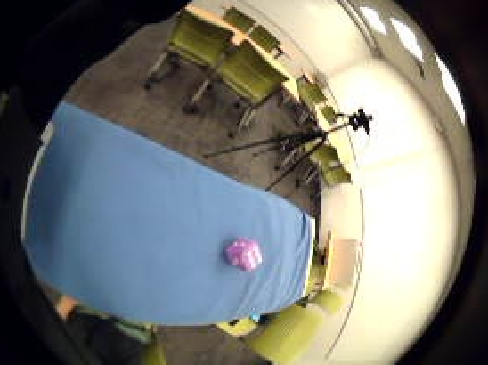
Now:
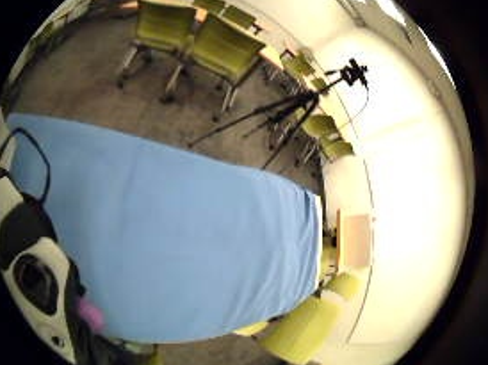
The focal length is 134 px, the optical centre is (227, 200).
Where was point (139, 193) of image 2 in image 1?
[194, 207]
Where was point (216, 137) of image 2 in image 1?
[229, 153]
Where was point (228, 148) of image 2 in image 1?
[239, 164]
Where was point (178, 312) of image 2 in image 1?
[205, 298]
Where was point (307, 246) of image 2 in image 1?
[298, 261]
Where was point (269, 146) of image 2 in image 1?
[275, 167]
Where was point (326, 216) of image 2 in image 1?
[318, 236]
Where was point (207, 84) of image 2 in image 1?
[228, 100]
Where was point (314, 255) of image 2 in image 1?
[304, 269]
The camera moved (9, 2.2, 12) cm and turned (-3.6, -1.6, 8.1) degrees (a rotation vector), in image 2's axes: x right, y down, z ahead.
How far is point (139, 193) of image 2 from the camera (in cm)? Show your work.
Match in image 1: (194, 207)
Lens distortion: too large to triangulate
Depth by eye ≈ 22.3 cm
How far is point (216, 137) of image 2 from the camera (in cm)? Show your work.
Match in image 1: (229, 153)
Lens distortion: small
Corrected for the turn = (229, 153) rotated by (3.6, 1.6, -8.1) degrees = (225, 143)
Disparity in x = 225 − 216 = 9 px, too small to triangulate
Depth by eye ≈ 123.6 cm
